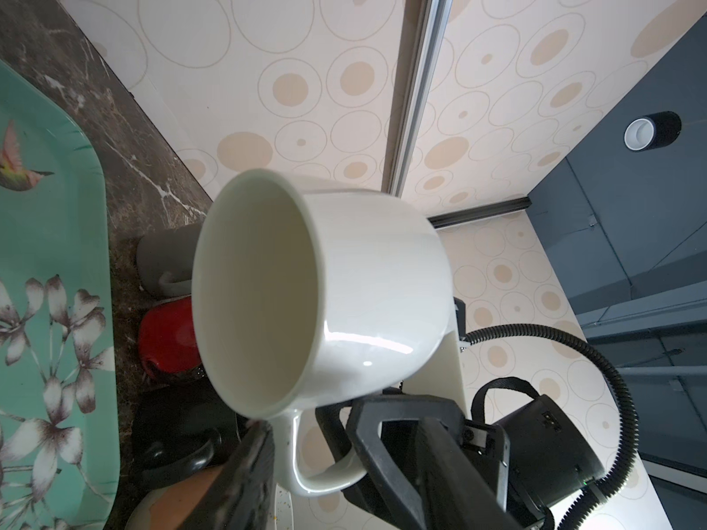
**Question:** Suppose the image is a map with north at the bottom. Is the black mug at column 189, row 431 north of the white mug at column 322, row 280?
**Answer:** yes

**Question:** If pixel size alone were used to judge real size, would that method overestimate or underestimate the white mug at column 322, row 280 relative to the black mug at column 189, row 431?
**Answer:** overestimate

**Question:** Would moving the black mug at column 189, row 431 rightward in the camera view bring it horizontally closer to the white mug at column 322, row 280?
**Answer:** yes

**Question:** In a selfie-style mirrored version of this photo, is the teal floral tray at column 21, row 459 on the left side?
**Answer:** no

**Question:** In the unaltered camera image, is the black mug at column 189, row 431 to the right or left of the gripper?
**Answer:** left

